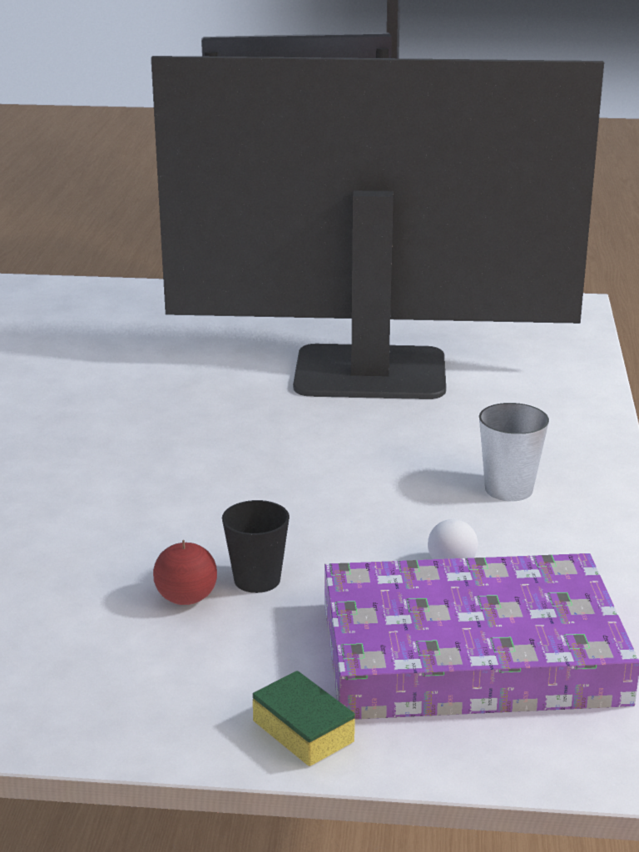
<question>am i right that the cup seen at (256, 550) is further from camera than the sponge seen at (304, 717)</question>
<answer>yes</answer>
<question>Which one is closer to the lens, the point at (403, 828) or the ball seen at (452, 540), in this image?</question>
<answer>the ball seen at (452, 540)</answer>
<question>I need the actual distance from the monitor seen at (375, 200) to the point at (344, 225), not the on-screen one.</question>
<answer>0.07 meters</answer>
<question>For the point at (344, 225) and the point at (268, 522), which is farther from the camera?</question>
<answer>the point at (344, 225)</answer>
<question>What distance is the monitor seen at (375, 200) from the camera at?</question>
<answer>1.89 meters</answer>
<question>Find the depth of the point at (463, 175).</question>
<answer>1.90 meters</answer>
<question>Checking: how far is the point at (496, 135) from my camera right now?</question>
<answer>1.87 meters</answer>
